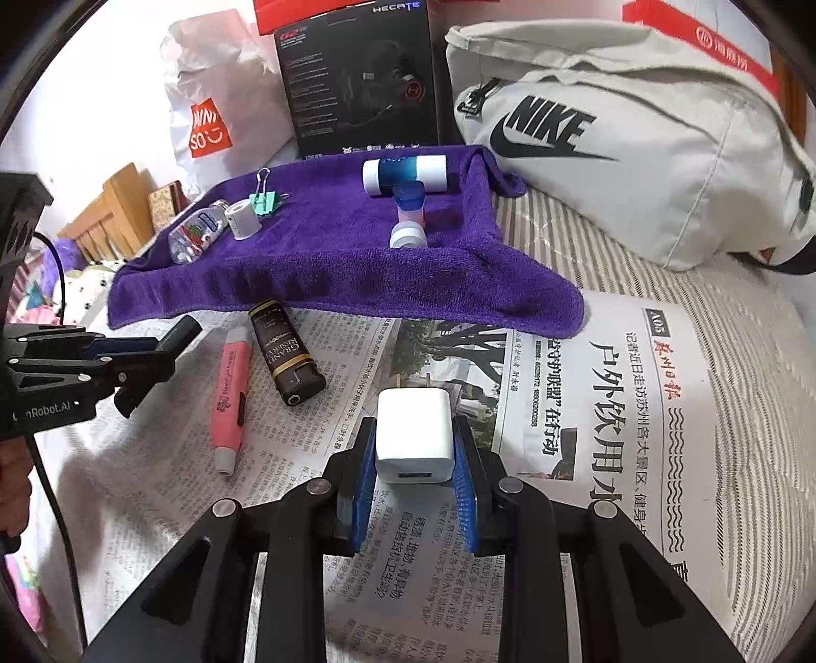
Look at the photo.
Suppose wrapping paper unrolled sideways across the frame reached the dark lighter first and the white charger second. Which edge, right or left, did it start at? left
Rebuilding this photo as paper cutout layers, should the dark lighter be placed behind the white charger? yes
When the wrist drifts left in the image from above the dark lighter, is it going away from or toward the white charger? away from
